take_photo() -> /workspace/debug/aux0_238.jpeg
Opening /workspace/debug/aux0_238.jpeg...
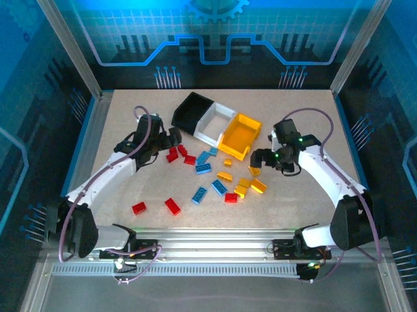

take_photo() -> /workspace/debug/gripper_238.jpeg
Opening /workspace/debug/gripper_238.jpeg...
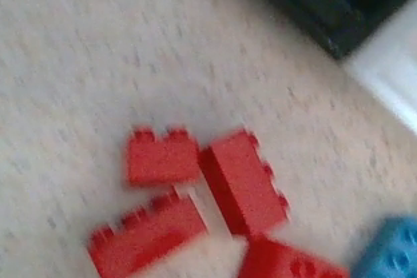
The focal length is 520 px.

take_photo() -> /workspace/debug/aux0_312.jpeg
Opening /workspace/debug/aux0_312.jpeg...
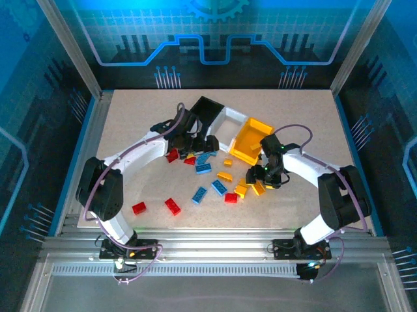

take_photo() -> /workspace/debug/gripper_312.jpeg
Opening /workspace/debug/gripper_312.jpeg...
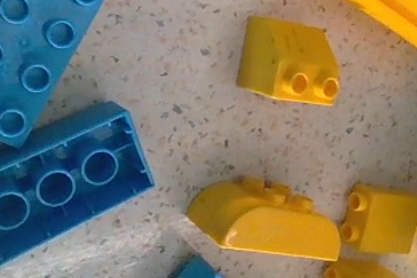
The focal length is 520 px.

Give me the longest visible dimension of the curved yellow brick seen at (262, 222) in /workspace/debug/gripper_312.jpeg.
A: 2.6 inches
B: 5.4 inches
A
